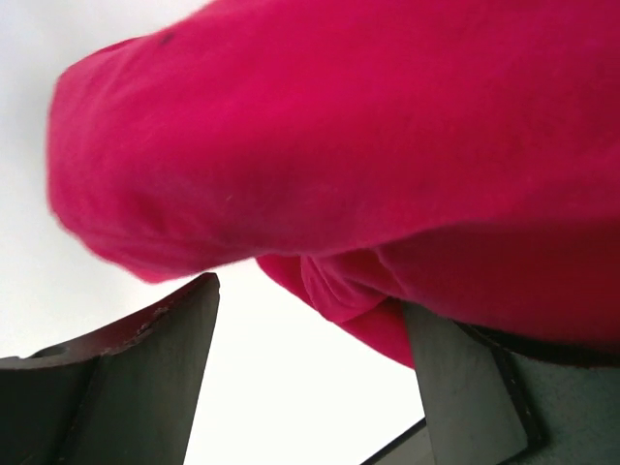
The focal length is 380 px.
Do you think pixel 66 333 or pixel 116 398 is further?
pixel 66 333

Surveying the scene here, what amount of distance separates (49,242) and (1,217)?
0.120 ft

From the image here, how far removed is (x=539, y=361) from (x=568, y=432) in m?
0.011

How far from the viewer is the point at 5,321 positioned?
29.3cm

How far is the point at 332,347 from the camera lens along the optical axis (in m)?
0.421

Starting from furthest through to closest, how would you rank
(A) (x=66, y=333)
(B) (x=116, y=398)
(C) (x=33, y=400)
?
(A) (x=66, y=333), (B) (x=116, y=398), (C) (x=33, y=400)

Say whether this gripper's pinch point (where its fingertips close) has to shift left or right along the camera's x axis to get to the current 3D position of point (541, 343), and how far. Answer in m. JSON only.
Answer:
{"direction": "right", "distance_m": 0.049}

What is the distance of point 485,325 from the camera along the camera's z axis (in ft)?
0.282

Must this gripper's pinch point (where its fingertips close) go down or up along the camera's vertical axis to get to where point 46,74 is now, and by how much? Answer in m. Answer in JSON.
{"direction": "up", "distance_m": 0.145}

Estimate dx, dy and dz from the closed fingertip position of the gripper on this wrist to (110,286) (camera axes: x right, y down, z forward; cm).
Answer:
(-17.2, 2.6, 17.4)

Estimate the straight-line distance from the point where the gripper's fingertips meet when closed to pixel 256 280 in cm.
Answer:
23.8

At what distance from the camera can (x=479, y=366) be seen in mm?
81

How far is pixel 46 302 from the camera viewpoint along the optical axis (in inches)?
11.96

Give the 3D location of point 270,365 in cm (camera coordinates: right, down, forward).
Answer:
(-4.4, 13.5, 39.1)

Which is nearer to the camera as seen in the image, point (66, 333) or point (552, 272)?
point (552, 272)

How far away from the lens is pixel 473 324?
8.8 cm

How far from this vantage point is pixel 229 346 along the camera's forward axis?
0.371 meters

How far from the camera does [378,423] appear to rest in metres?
0.453

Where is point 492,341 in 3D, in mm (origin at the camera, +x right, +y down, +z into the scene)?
(38, 23, 80)

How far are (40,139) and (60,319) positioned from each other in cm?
14.6

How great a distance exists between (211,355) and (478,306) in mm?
326

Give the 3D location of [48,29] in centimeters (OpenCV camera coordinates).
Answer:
(-20.9, -16.3, 29.6)

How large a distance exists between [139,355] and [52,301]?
0.286 meters

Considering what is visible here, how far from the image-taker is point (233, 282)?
369mm

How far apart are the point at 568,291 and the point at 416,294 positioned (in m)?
0.032

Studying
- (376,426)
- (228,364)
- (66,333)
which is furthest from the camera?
(376,426)
